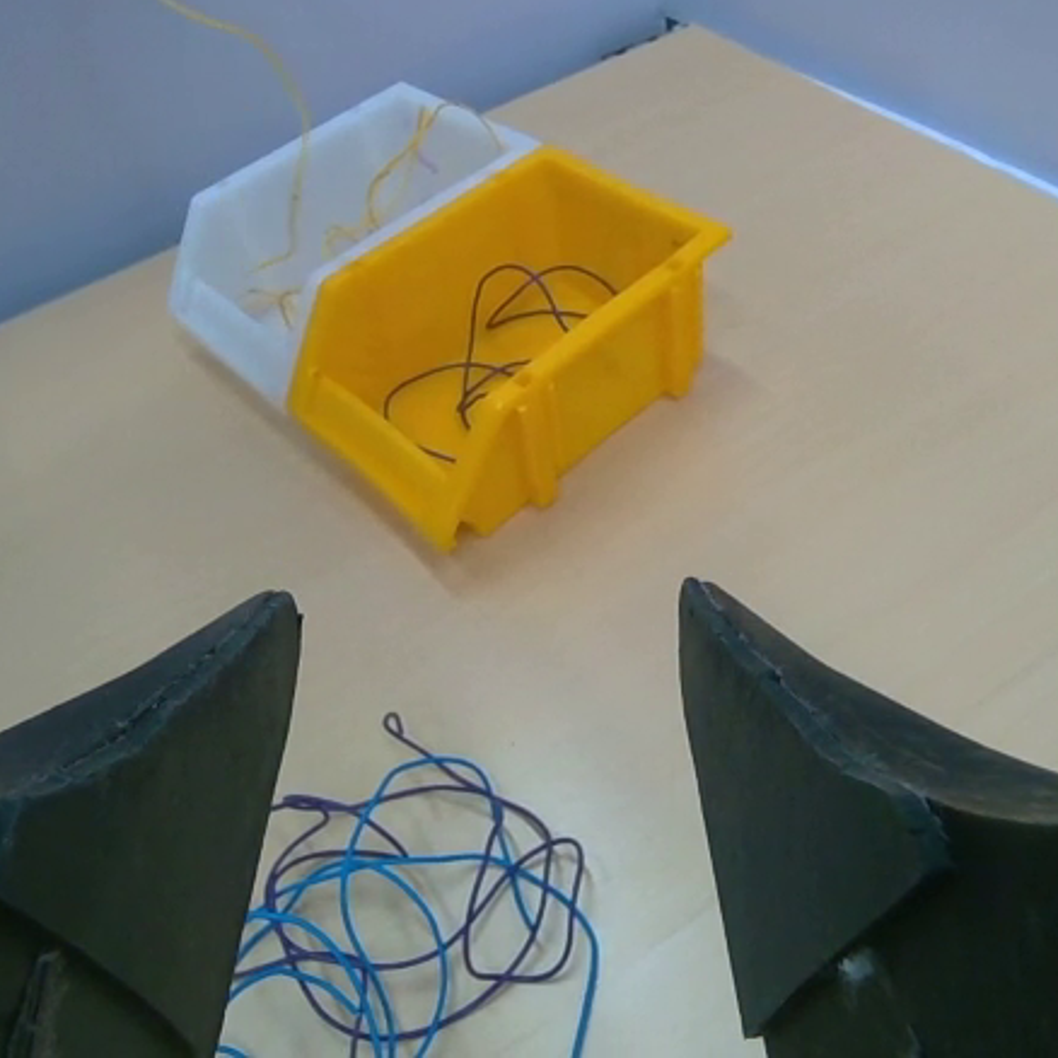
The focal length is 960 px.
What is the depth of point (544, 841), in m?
0.324
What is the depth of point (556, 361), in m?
0.370
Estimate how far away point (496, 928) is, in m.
0.307
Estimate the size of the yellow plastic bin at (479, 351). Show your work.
Real size ≈ 18.0 cm
Edges: (348, 463), (670, 205)
Size in the image = √((670 - 348)² + (463 - 205)²) = 413 px
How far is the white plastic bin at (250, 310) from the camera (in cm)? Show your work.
Real size ≈ 18.7 cm
Edges: (203, 342), (436, 97)
Size in the image = √((436 - 203)² + (342 - 97)²) = 338 px
Depth = focal length · real size / size in the image = 960 · 18.7 / 338 = 53.1 cm
